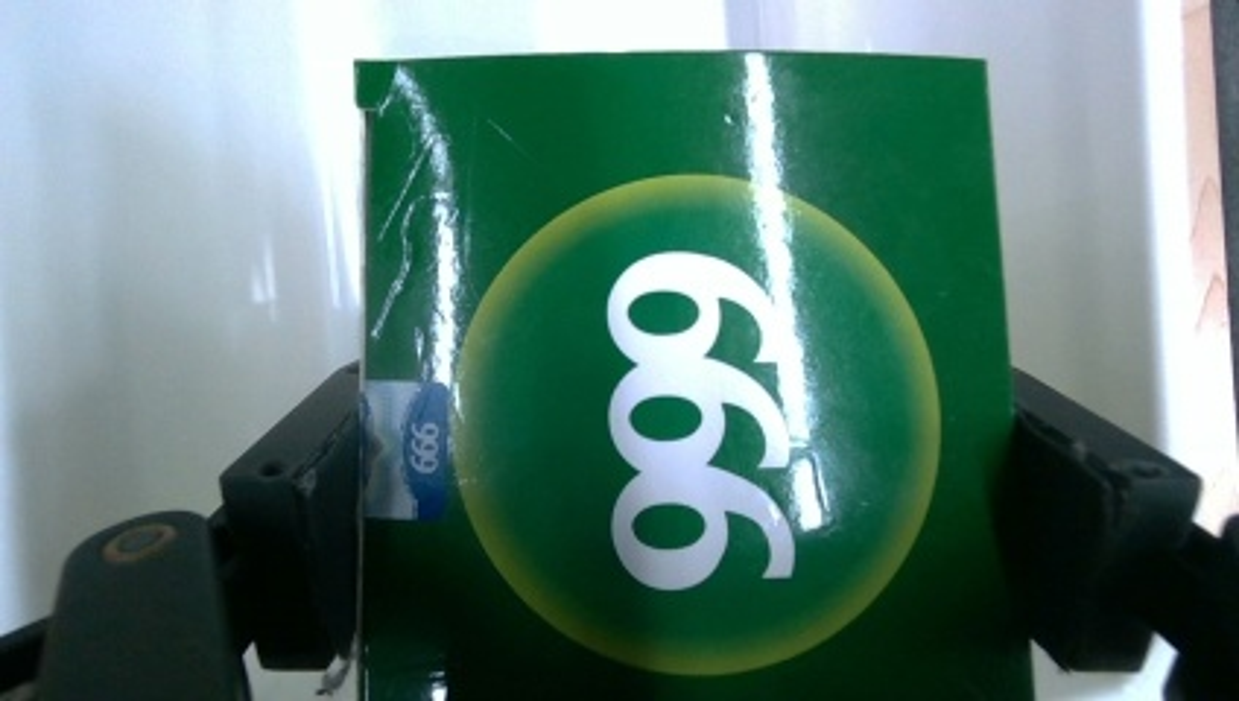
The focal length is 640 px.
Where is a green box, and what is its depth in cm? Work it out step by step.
Location: (685, 366)
Endpoints: (366, 380), (1006, 373)
Span in pixels = √((1006 − 366)² + (380 − 373)²) = 640 px
Physical span ≈ 7.8 cm
Distance from the camera = focal length × physical span ÷ span in pixels = 640 × 7.8 ÷ 640 = 7.8 cm
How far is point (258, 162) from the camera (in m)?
0.196
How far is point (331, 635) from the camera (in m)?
0.070
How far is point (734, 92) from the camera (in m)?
0.078
